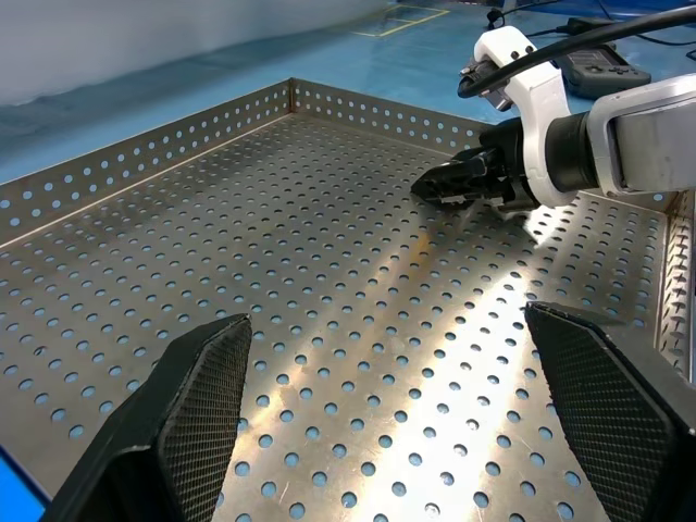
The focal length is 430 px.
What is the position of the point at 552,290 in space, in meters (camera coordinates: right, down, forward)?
(0.135, 0.018, 0.282)

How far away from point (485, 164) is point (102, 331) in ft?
0.90

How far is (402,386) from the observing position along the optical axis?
222 millimetres

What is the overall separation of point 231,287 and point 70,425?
0.11 metres

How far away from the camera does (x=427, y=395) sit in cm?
21.8

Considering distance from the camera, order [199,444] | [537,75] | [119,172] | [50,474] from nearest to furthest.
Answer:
[199,444], [50,474], [537,75], [119,172]

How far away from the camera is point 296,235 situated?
31.8 centimetres

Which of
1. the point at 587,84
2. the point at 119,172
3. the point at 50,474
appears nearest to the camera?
the point at 50,474

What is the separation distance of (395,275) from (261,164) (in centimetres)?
19.1

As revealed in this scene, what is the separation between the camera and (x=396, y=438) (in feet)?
0.66

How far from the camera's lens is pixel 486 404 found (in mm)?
218

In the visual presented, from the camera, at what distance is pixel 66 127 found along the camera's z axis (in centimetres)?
47.2

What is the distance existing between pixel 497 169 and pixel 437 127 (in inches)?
5.05

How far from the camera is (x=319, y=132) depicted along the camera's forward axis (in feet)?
1.53

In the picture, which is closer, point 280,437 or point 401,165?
point 280,437

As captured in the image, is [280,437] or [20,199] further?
[20,199]

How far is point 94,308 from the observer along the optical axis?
258mm

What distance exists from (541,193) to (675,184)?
0.260 feet

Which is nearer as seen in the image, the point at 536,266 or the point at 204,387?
the point at 204,387

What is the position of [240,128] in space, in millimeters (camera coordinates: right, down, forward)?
(-114, -143, 452)

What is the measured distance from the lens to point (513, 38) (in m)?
0.29

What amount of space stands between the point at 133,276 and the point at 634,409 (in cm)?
28.4

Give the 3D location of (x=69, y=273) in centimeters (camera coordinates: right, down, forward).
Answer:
(-18.5, 0.6, 28.1)
